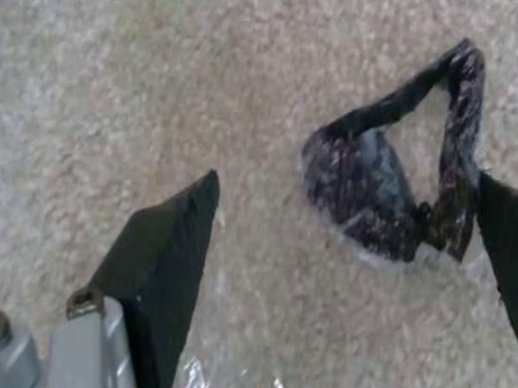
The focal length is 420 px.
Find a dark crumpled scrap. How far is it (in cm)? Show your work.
Location: (392, 178)
Endpoints: (304, 144), (475, 153)
Size in pixels = sqrt((475 - 304)^2 + (153 - 144)^2) = 171 px
Actual size: about 5.4 cm
Distance from the camera = focal length * actual size / size in pixels = 420 * 5.4 / 171 = 13.3 cm
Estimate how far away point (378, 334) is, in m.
0.130
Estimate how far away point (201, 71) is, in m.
0.144
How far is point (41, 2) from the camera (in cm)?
15.3
